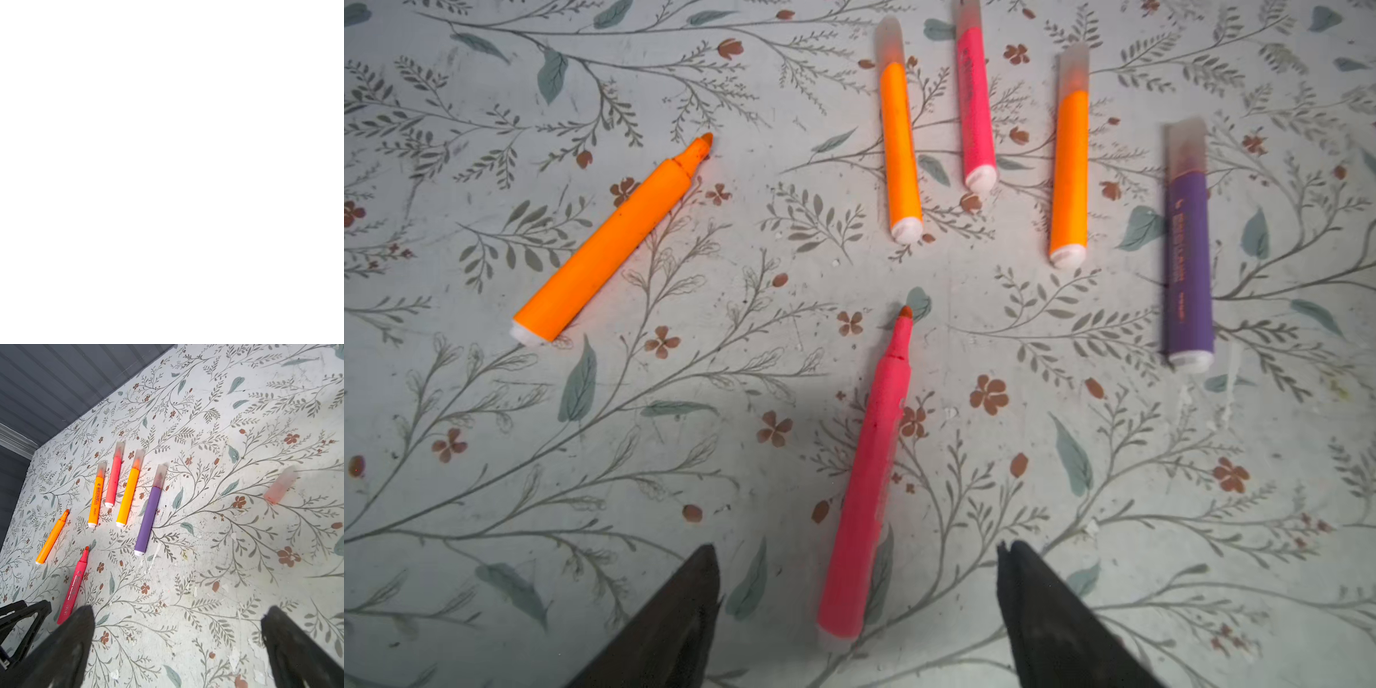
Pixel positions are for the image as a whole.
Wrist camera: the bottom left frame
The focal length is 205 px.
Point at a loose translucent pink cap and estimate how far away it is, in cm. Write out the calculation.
Pixel: (280, 485)
Opposite edges: (269, 502), (295, 467)
Size in pixels = √((295 − 269)² + (502 − 467)²) = 44 px
Actual size ≈ 4.5 cm
Depth = focal length × actual size ÷ size in pixels = 205 × 4.5 ÷ 44 = 21.0 cm
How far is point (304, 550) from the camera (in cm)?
19.2
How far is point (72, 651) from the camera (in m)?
0.075
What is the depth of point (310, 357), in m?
0.259
